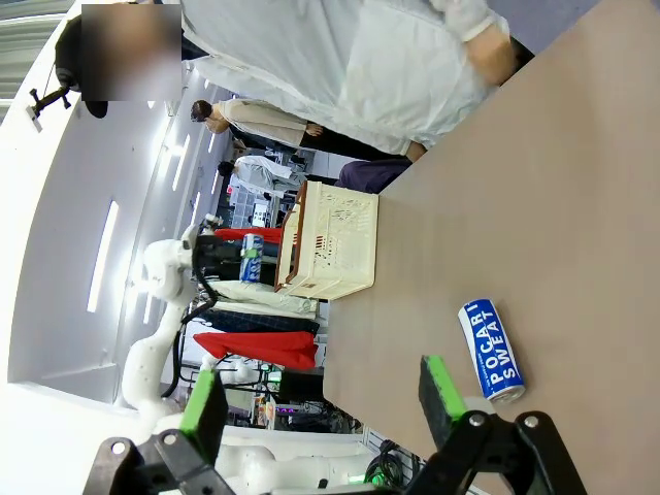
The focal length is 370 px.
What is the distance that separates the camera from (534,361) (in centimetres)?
38.1

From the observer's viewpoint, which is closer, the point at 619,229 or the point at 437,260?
the point at 619,229

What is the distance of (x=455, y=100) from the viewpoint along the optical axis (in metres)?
0.659

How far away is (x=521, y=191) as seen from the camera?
0.451 meters

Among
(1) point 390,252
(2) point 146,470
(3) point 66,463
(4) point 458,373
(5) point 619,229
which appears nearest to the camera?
(2) point 146,470

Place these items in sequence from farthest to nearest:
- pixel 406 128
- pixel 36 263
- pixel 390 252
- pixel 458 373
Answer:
pixel 36 263 > pixel 390 252 > pixel 406 128 > pixel 458 373

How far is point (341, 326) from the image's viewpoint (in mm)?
1126

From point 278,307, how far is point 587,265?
195.4 centimetres

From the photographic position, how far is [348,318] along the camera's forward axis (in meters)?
1.082

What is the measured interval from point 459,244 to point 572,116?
28.5cm

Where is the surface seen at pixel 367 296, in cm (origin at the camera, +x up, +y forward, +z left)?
(-10.6, 96.1, -9.7)

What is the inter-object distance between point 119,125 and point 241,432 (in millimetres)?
3173

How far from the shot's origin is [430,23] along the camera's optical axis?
530 mm

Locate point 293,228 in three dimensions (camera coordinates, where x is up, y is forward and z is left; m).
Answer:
(0.093, 1.260, 0.126)

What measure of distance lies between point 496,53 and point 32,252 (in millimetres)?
2785

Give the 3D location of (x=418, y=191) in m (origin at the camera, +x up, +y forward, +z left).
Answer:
(0.137, 0.767, -0.186)

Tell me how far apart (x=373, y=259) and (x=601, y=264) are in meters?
0.651

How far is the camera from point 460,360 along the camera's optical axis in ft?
1.742

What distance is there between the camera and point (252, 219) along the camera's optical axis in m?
5.207

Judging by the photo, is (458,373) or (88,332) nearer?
(458,373)

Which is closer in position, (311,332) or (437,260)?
(437,260)

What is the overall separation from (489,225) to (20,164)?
2.565m

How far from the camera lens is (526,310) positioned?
413 millimetres
